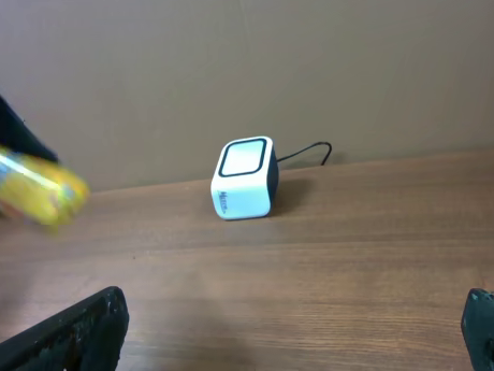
How much does the wrist need to advance for the fingertips to be even with the white barcode scanner at 247,171 (centimeters)? Answer: 40.9
For alignment with the white barcode scanner at 247,171, would you move the gripper left or right? Answer: left
